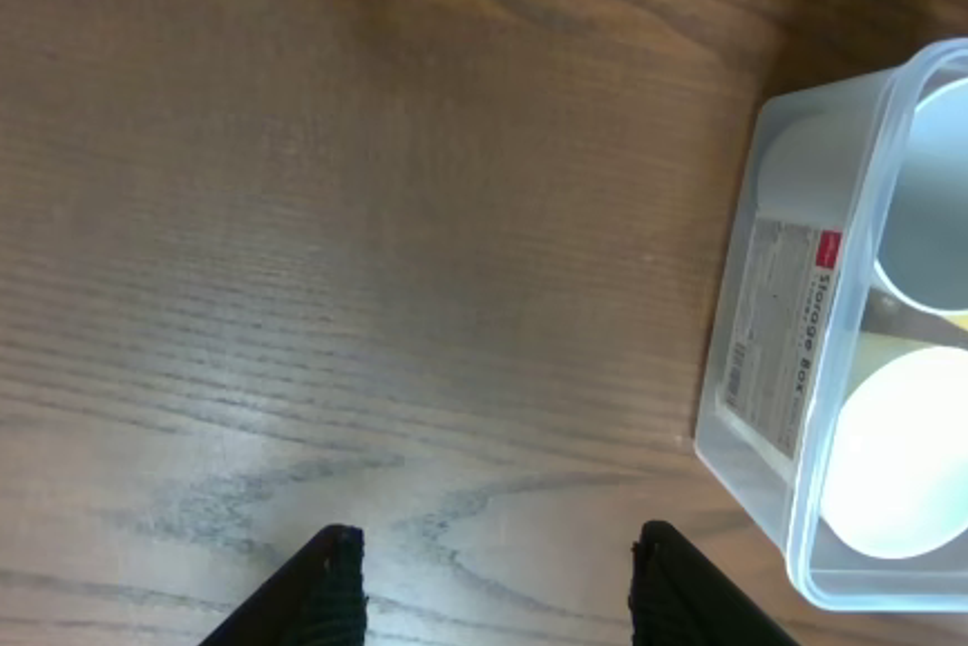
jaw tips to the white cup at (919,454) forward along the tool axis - 129 millimetres
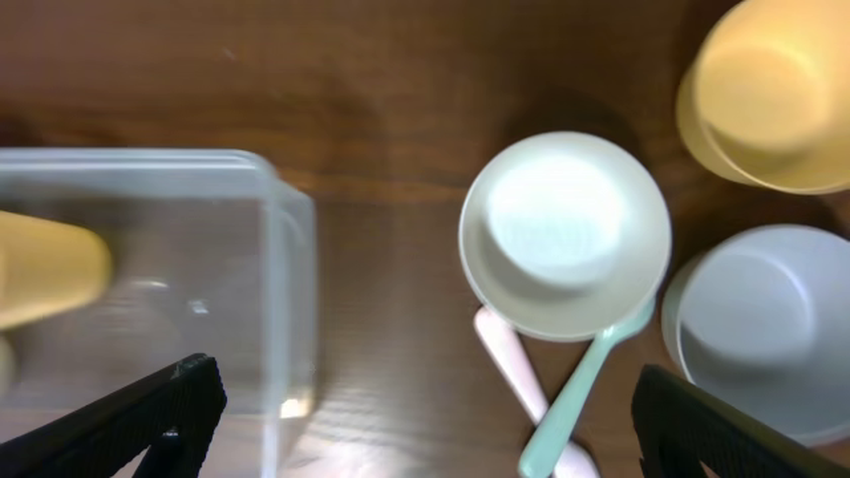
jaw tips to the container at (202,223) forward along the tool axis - 214 millimetres
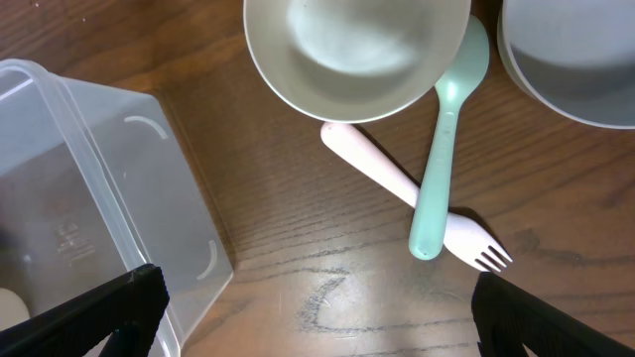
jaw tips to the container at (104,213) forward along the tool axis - 57 millimetres
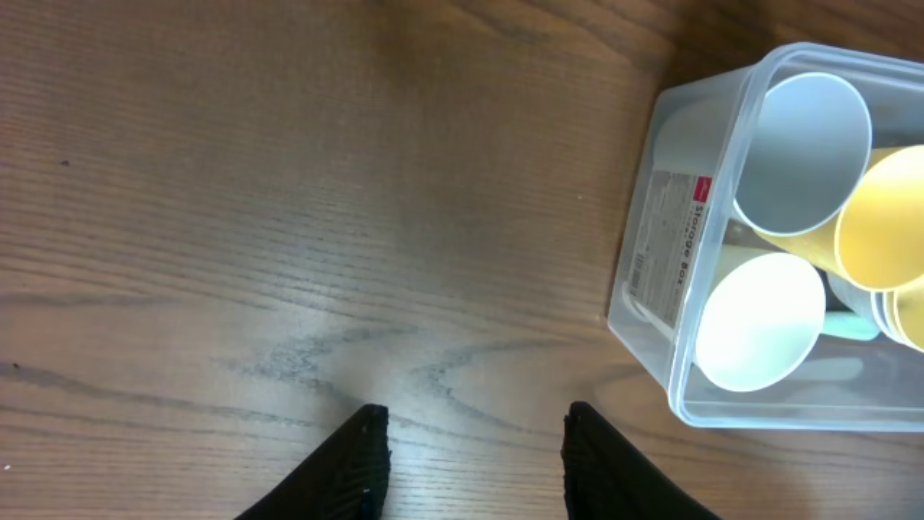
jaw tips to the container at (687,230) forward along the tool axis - 146 millimetres
